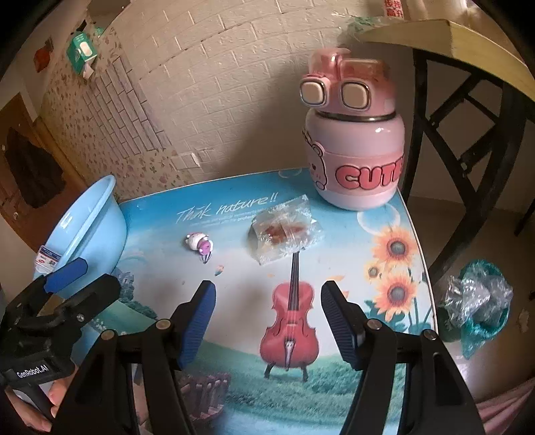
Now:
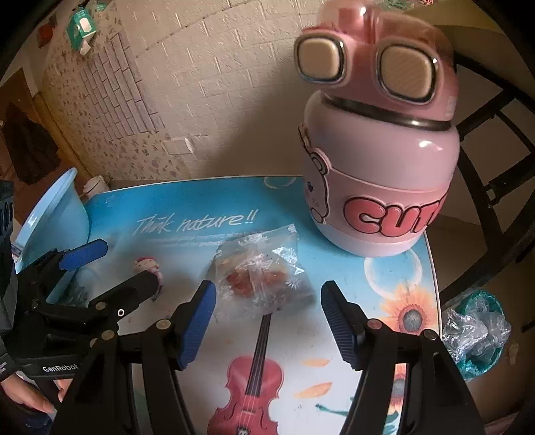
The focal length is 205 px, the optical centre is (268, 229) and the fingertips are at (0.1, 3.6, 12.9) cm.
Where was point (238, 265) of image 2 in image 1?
[273, 221]
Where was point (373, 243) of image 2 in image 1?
[358, 196]
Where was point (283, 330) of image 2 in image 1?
[308, 261]
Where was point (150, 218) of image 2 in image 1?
[189, 209]
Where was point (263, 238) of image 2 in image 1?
[286, 206]
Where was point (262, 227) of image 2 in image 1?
[284, 200]
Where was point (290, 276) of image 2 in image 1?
[308, 224]
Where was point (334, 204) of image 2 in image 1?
[330, 174]
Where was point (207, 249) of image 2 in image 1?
[245, 221]
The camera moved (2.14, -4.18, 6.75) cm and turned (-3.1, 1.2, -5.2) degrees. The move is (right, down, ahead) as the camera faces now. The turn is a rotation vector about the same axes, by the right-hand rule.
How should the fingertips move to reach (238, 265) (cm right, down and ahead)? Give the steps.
Match in image 1: (273, 221)
Lens distortion: small
Without the rotation = (273, 221) rotated by (3.1, -1.2, 5.2) degrees = (270, 210)
Shift in y = 210 − 265 = -55 px
Pixels from centre = 210 − 229 = -19 px
Depth = (focal length × move down − pixels from centre × move ahead) / shift = (205 × (-4.18) − (-19) × 6.75) / (-55) = (-856.9 − (-128.25)) / (-55) = -728.65 / (-55) = 13.2 cm
Right of the camera = (x − centre x) × depth / focal length = (238 − 268) × 13.2 / 205 = -1.9 cm
Down from the camera = (y − centre y) × depth / focal length = (265 − 229) × 13.2 / 205 = 2.3 cm
Offset = (right, down, depth) − fingertips = (-1.9, 2.3, 13.2) − (0.1, 3.6, 12.9) = (-2.0, -1.3, 0.3) cm
Between the fingers? maybe
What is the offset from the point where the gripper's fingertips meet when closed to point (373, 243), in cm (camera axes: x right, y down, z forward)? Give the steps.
Match in image 1: (358, 196)
Lens distortion: small
Without the rotation = (358, 196) rotated by (3.1, -1.2, 5.2) degrees = (357, 193)
Shift in y = 193 − 243 = -50 px
Pixels from centre = 193 − 229 = -36 px
Depth = (focal length × move down − pixels from centre × move ahead) / shift = (205 × (-4.18) − (-36) × 6.75) / (-50) = (-856.9 − (-243)) / (-50) = -613.9 / (-50) = 12.3 cm
Right of the camera ≈ 7.0 cm
Down from the camera ≈ 0.9 cm
Offset = (right, down, depth) − fingertips = (7.0, 0.9, 12.3) − (0.1, 3.6, 12.9) = (6.9, -2.7, -0.6) cm
Between the fingers? no
